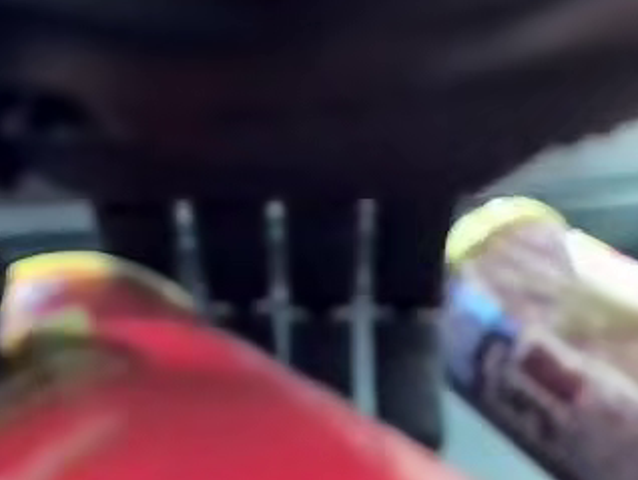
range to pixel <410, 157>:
67 mm
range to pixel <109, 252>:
105 mm
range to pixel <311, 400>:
75 mm
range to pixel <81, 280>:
96 mm
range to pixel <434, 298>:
115 mm
